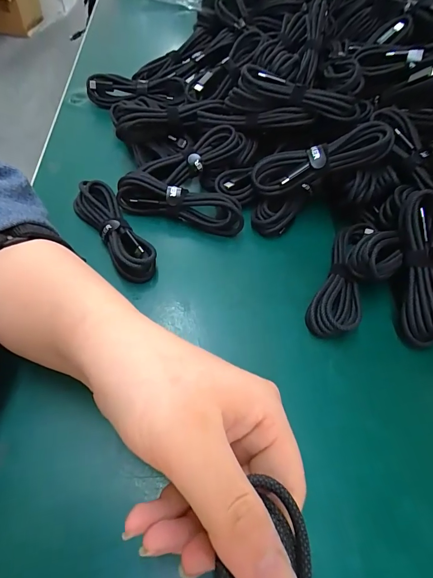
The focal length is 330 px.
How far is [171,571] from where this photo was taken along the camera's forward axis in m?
0.200

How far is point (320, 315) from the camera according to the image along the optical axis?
24.7cm

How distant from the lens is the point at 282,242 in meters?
0.305

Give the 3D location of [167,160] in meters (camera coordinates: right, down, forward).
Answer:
(-0.045, -0.118, 0.307)

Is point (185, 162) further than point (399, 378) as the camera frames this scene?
Yes

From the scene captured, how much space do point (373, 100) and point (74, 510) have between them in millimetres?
415

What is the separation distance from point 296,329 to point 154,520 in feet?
0.544

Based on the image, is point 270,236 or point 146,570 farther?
point 270,236

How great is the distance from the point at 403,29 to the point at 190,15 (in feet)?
1.386

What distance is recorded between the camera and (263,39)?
364mm

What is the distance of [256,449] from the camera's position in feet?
0.439

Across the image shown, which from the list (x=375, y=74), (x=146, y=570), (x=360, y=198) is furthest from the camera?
(x=375, y=74)

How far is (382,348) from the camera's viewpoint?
257mm

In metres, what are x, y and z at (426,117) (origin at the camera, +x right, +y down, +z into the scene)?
(0.184, -0.150, 0.293)

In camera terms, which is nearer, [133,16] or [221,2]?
[221,2]

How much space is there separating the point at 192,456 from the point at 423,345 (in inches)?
8.36

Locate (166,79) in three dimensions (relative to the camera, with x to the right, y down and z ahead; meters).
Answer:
(-0.059, -0.248, 0.396)

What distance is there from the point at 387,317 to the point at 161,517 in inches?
8.50

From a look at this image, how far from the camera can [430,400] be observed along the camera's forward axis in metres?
0.247

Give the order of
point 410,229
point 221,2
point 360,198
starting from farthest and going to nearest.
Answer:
1. point 221,2
2. point 360,198
3. point 410,229

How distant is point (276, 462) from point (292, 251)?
200 millimetres

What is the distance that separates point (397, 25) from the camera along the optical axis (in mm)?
340

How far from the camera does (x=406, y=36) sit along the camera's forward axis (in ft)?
1.102
